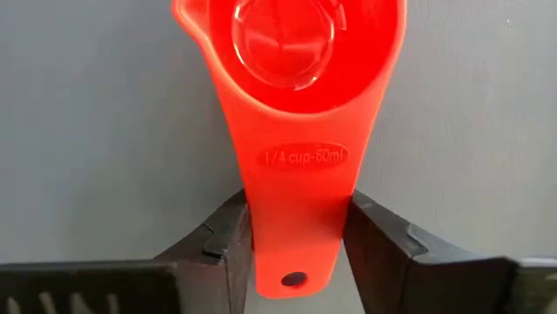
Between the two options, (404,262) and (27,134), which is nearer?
(404,262)

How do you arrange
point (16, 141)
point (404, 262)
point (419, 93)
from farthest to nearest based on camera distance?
point (419, 93)
point (16, 141)
point (404, 262)

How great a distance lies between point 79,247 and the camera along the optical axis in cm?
9.9

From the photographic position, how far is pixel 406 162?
0.116 meters

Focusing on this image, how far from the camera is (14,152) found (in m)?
0.094

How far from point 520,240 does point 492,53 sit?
0.274 feet

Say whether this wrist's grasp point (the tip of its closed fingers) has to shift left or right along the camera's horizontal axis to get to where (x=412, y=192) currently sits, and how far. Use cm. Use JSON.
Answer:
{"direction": "right", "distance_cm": 4.5}

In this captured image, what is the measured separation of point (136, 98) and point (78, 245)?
55 mm

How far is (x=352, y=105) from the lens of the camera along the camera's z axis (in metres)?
0.075

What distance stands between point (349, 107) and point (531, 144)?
106mm

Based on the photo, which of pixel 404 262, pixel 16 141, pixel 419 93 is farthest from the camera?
pixel 419 93

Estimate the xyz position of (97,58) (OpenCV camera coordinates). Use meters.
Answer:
(-0.063, -0.034, 0.097)

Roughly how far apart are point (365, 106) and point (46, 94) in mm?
104

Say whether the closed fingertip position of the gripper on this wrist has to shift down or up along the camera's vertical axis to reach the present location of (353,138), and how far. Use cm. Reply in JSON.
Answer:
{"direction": "up", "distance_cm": 2.4}

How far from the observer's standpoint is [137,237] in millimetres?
101

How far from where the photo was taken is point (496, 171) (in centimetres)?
12.3

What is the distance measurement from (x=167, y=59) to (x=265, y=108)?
0.165 ft

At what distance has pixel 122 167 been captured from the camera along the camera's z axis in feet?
0.327

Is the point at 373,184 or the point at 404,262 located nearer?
the point at 404,262

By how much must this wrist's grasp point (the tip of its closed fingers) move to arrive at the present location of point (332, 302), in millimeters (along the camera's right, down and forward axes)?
(12, 39, 5)

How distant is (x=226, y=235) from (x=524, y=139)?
13.7cm

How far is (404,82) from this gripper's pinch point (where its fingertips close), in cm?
6.4

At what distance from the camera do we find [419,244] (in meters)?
0.064

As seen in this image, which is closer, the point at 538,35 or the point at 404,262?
the point at 404,262

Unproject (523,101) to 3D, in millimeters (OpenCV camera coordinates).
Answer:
(108, -25, 124)

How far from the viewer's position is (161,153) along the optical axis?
0.333ft

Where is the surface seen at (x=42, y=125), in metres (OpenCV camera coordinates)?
(-0.080, -0.011, 0.095)
